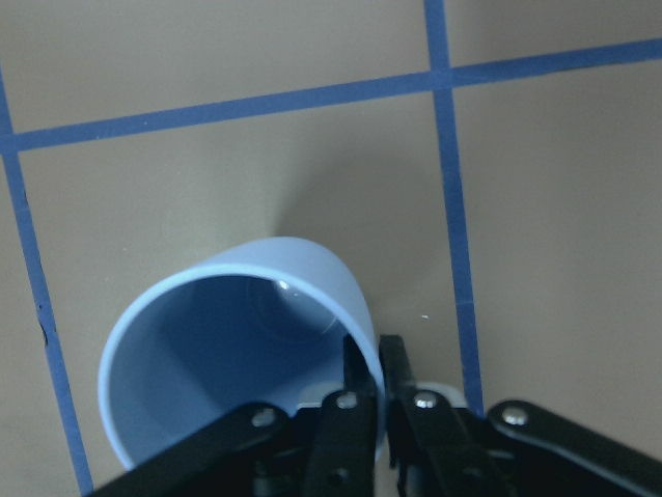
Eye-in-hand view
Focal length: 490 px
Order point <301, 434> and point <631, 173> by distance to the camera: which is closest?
That would be point <301, 434>.
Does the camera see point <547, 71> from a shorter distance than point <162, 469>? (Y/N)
N.
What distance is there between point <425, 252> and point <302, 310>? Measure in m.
Best guess: 0.072 m.
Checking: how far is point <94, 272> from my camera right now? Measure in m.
Its depth is about 0.277 m.
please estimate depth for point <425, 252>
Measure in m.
It's 0.258 m away.
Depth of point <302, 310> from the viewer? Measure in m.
0.253 m from the camera.
